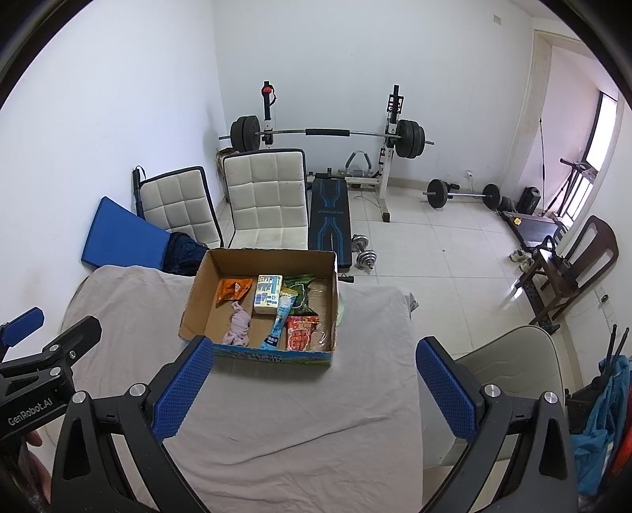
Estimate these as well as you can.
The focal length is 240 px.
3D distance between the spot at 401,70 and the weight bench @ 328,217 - 53 in
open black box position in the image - open black box not visible
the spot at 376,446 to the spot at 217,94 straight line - 90 in
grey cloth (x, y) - 276,414
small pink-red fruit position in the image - not in view
